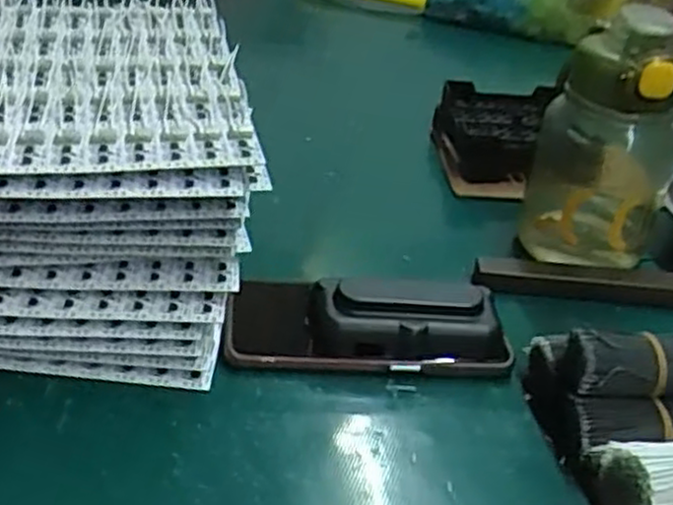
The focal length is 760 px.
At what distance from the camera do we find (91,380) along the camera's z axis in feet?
1.311

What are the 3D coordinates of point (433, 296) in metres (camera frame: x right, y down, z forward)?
(0.054, 0.025, 0.433)

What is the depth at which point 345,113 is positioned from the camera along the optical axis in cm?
123.9

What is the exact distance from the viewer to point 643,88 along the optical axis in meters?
0.457

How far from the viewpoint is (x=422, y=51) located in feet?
3.466

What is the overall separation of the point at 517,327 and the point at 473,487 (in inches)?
6.40

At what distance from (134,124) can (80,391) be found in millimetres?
145

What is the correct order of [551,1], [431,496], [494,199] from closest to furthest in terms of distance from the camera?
[431,496]
[494,199]
[551,1]

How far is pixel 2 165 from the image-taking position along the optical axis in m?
0.362

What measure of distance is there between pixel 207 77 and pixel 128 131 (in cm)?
8.2

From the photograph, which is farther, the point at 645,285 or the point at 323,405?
the point at 645,285

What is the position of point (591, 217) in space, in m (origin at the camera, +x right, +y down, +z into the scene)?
(0.183, -0.026, 0.558)

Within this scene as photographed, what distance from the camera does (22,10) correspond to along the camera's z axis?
1.698ft

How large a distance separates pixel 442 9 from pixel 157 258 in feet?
2.236

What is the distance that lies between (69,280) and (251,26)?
778mm

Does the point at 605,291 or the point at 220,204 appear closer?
the point at 220,204

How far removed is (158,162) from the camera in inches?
15.11

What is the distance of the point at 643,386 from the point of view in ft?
1.273

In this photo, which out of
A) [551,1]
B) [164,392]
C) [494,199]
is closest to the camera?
[164,392]

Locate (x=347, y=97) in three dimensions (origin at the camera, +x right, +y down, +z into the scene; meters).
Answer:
(0.017, -0.245, 1.207)

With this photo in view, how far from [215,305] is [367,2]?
0.677 m

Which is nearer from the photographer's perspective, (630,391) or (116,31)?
(630,391)

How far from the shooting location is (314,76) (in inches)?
46.77
